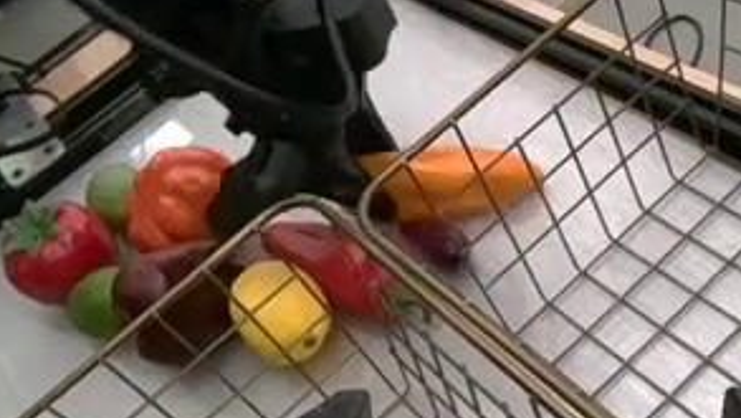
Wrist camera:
1. From the camera's view, which side of the red tomato at (54,241) faces away from the carrot, left or right, so a sideways reach there won't hit the carrot?
[1] left
[2] right
1
2. A box must be placed so both the carrot and the red tomato at (54,241) are to its right in the image. Which one should it sit just beside, the carrot or the red tomato at (54,241)?
[1] the carrot
[2] the red tomato
2
